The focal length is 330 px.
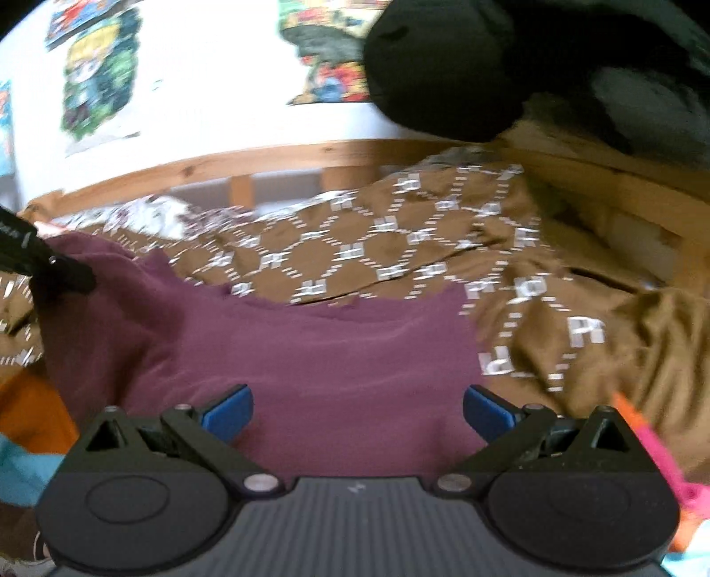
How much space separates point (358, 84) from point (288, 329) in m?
0.556

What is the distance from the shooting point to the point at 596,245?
32.4cm

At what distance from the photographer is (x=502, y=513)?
45mm

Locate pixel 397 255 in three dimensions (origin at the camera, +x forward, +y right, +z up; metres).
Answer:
(0.400, 0.047, 0.065)

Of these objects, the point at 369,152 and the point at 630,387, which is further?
the point at 369,152

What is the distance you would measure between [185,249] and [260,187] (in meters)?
0.211

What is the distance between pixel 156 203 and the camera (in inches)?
21.06

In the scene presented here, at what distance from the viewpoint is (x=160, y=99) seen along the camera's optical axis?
19.85 inches

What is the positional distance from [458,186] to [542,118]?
0.595 feet

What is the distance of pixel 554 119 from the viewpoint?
35.0cm

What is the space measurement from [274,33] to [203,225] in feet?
1.429

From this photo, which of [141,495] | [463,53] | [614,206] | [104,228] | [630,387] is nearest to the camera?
[141,495]

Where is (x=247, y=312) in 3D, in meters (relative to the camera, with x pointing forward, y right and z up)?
(0.334, -0.118, -0.004)

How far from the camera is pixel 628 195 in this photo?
300 millimetres

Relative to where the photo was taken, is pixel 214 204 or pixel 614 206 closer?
pixel 614 206

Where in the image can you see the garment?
(320, 355)

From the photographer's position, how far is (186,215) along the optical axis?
0.550m

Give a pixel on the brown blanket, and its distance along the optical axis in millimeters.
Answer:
(355, 249), 425 millimeters

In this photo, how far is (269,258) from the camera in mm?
424
